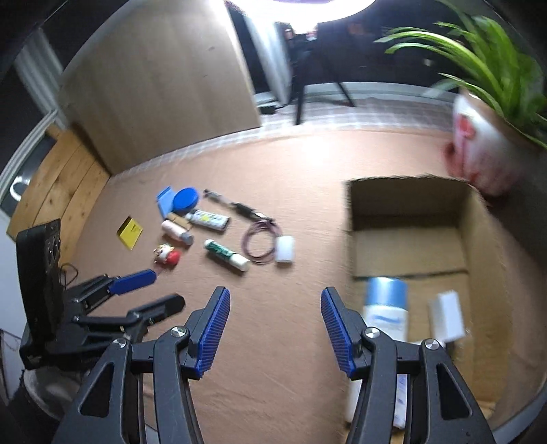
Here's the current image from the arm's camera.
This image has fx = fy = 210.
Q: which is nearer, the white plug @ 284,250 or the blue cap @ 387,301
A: The blue cap.
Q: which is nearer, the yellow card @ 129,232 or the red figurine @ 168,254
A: The red figurine.
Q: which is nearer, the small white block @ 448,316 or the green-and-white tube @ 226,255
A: The small white block.
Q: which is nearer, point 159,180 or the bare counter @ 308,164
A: The bare counter @ 308,164.
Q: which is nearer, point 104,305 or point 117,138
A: Point 104,305.
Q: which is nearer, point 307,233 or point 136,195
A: Point 307,233.
